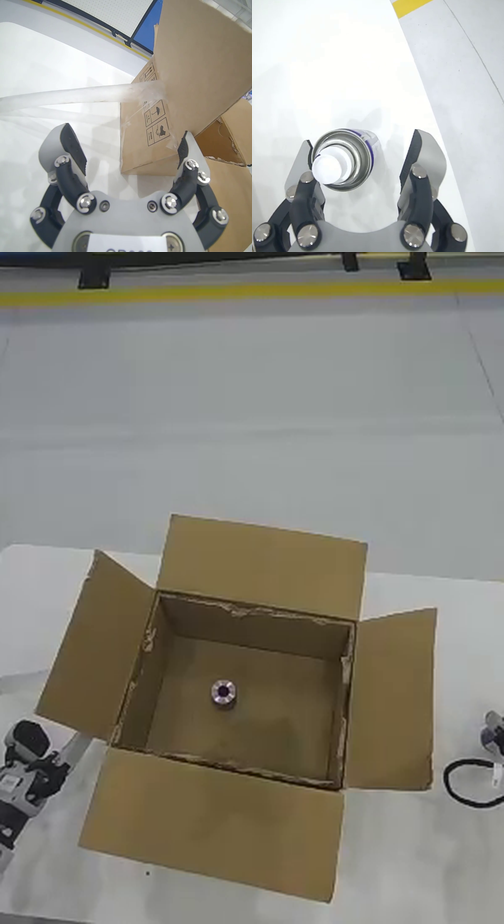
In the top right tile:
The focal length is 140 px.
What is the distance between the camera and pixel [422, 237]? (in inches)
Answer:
2.2 inches
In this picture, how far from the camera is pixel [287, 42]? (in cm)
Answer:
19.5 centimeters
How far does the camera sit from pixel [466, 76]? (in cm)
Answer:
75.1 centimeters
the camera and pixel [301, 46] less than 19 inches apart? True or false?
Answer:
true
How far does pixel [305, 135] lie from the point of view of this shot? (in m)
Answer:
0.193 meters
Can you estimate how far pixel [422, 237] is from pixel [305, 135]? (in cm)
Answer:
18.7 centimeters
